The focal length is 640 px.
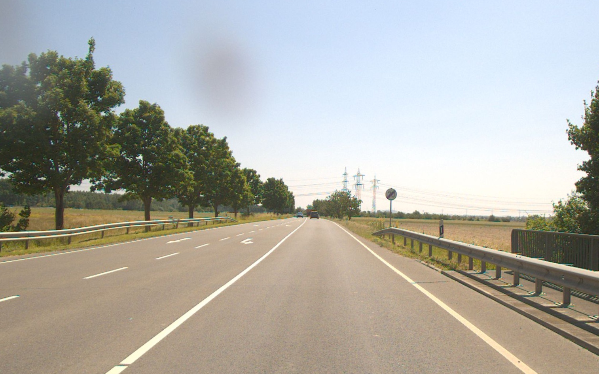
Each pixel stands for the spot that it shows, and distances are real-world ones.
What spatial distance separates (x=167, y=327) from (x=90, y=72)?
27477mm

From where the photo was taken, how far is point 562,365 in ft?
20.0

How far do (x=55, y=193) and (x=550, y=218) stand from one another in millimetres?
23194

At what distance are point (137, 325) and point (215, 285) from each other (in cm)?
462

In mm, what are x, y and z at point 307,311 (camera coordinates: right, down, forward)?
(119, 1769, 9483)

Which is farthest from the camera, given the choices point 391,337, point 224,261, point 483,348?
point 224,261

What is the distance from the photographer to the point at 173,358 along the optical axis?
6507 millimetres

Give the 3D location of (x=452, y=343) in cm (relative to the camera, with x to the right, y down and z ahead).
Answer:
(173, 170, 713)

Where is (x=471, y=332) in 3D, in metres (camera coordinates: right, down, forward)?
(2.12, 1.71, 7.71)

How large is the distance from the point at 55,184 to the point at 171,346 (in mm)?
26088

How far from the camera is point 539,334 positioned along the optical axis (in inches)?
297

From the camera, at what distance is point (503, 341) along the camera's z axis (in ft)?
23.8

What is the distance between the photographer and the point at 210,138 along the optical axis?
64.4 metres

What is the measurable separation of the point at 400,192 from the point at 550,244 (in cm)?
2080

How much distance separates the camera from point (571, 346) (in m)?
6.88

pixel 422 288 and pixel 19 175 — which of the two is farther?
pixel 19 175

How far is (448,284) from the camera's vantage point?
517 inches

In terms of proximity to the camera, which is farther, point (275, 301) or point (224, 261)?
point (224, 261)

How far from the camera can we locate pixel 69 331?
7857 millimetres

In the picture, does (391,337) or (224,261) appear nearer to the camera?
(391,337)

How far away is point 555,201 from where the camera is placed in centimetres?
2154

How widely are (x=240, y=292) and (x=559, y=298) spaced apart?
5549 mm

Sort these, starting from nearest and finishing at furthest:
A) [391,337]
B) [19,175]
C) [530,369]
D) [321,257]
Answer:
[530,369]
[391,337]
[321,257]
[19,175]
